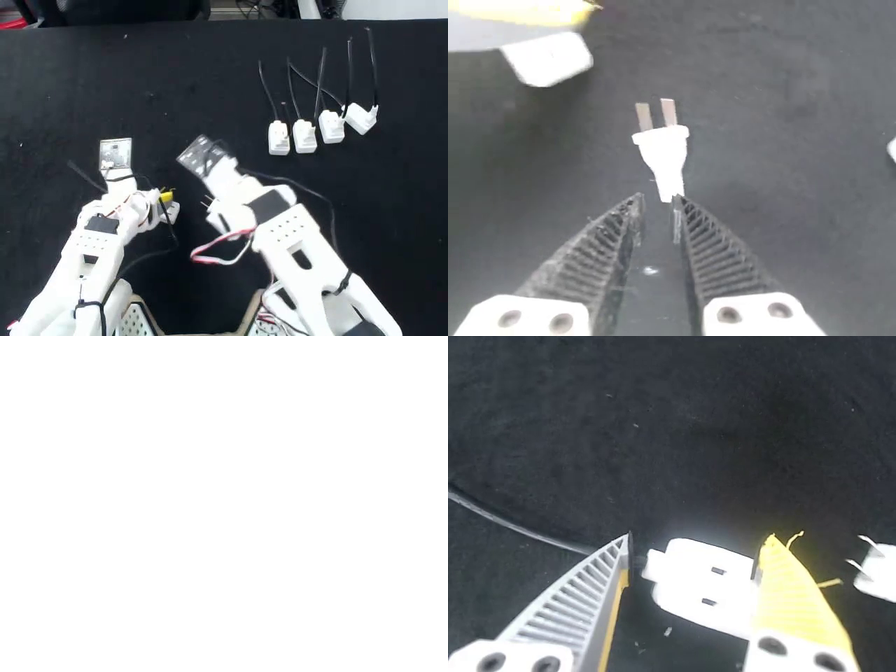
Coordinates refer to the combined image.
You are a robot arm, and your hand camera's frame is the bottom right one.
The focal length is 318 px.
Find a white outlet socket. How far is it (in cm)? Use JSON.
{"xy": [707, 585], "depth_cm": 12.8}
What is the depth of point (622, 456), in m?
0.153
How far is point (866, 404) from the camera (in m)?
0.164
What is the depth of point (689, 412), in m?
0.157
